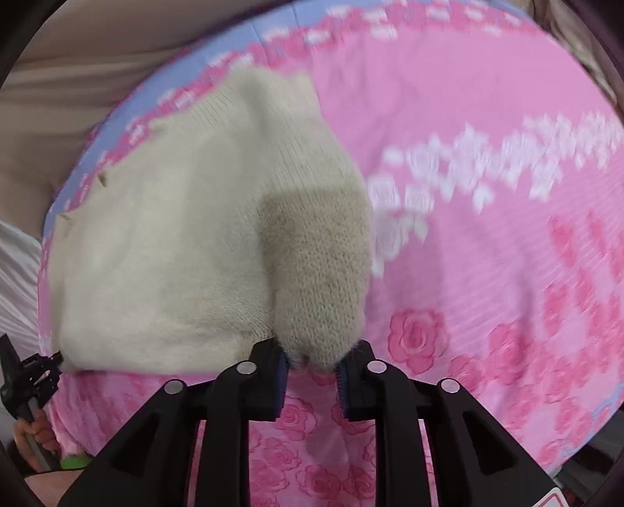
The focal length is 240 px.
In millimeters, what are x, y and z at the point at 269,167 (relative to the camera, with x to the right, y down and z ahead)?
(-26, -55, 129)

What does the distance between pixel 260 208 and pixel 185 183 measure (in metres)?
0.094

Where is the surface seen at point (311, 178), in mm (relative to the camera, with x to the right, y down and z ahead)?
(-1, -42, 115)

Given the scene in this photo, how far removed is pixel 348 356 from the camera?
0.295 ft

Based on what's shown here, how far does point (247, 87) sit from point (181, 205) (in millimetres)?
114

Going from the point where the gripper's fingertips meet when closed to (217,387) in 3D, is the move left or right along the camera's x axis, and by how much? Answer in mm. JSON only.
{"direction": "left", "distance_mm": 33}

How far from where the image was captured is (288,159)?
0.409 ft

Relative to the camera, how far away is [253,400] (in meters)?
0.068

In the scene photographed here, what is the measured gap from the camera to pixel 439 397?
2.43 inches

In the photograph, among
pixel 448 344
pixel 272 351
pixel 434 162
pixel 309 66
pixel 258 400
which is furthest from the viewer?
pixel 309 66

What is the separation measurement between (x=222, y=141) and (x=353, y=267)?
14.7cm

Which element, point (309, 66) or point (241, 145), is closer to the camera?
point (241, 145)

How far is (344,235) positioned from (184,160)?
166 millimetres

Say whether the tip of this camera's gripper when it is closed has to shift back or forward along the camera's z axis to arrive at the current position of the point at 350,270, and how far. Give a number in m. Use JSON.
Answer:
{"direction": "back", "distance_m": 0.029}

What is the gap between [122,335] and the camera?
0.504ft

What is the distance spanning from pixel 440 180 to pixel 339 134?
8.3 centimetres

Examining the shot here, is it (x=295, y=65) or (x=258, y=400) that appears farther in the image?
(x=295, y=65)

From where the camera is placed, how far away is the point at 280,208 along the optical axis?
117 mm

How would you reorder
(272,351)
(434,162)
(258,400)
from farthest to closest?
(434,162), (272,351), (258,400)

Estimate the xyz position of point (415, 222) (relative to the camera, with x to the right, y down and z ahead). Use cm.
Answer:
(6.3, -2.5, 13.7)

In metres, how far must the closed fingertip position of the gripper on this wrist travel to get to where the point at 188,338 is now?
0.088

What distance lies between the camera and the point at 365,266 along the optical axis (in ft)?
0.339

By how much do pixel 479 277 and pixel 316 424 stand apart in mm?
127

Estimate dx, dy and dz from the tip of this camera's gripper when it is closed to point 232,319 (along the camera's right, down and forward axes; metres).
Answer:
(-0.049, -0.003, 0.004)

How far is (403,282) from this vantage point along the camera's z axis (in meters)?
0.131

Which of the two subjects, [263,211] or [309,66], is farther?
[309,66]

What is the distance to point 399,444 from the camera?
0.045 meters
